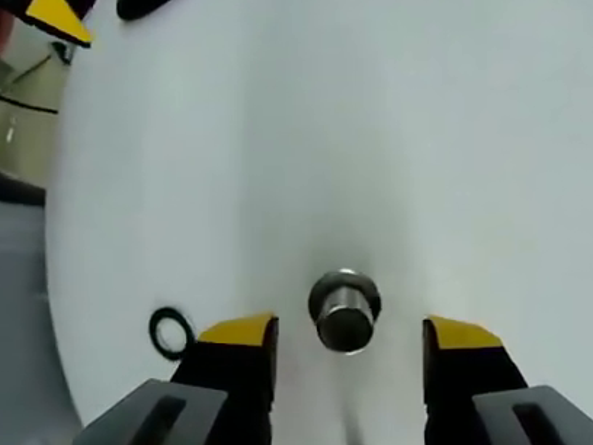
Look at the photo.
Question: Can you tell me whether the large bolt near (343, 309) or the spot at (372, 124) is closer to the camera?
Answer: the large bolt near (343, 309)

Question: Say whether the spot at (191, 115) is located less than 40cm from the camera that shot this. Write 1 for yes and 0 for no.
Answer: 1

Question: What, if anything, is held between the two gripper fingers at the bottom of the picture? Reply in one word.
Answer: Nothing

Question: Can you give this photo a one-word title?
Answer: Hardware

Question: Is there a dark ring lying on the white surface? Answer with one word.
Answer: Yes

